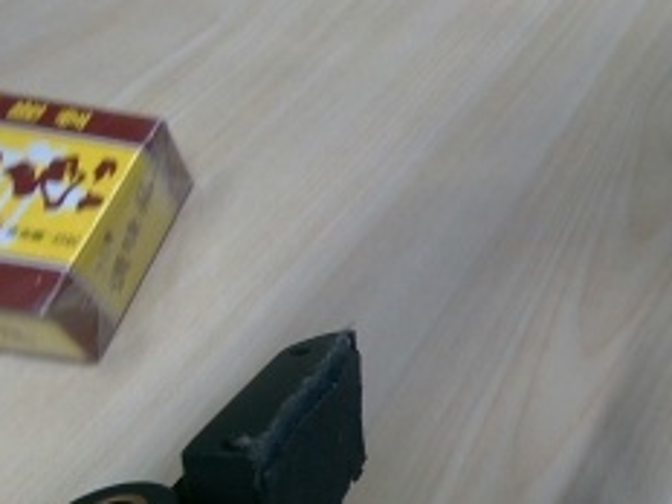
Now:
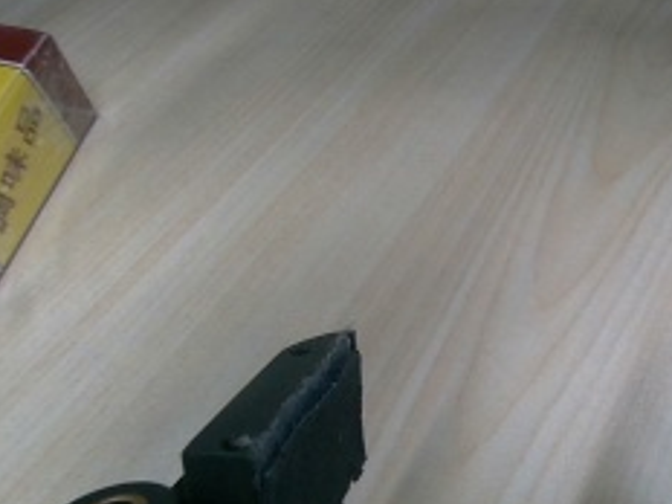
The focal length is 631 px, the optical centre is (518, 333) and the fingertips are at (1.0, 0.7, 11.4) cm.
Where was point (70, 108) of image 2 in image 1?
[175, 180]
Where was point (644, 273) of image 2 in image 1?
out of view
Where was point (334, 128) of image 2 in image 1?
[398, 192]
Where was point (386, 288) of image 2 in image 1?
[448, 334]
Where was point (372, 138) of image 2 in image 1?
[431, 200]
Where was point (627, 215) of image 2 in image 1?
[662, 268]
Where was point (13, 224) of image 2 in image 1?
[127, 282]
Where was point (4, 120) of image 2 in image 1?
[127, 194]
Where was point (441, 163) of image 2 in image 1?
[493, 222]
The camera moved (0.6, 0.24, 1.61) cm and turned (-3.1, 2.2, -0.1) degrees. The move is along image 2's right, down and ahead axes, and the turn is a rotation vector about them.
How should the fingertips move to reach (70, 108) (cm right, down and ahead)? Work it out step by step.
Same point in image 1: (175, 180)
Lens distortion: small
Corrected for the turn = (175, 180) rotated by (3.1, -2.2, 0.1) degrees = (138, 139)
Parallax in x = 138 - 70 = 68 px
Pixels from centre = 138 - 518 = -380 px
Depth = (focal length * move right - pixels from centre * move ahead) / parallax = (631 * 0.6 - (-380) * 1.61) / 68 = (378.6 - (-611.8)) / 68 = 990.4 / 68 = 14.6 cm
Right of the camera: about -10.5 cm
Down from the camera: about -5.3 cm
From the fingertips = (right, down, depth) - fingertips = (-10.5, -5.3, 14.6) - (1.0, 0.7, 11.4) = (-11.5, -6.0, 3.2) cm
Is that point where the fingertips would close? no
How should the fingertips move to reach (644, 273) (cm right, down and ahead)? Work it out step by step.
Same point in image 1: out of view, so can't triangulate
Depth: about 15.7 cm
Right of the camera = (x - centre x) * depth / focal length = (644 - 518) * 15.7 / 631 = 3.1 cm
Down from the camera = (y - centre y) * depth / focal length = (273 - 333) * 15.7 / 631 = -1.5 cm
From the fingertips = (right, down, depth) - fingertips = (3.1, -1.5, 15.7) - (1.0, 0.7, 11.4) = (2.1, -2.2, 4.3) cm
Is that point where the fingertips would close? no
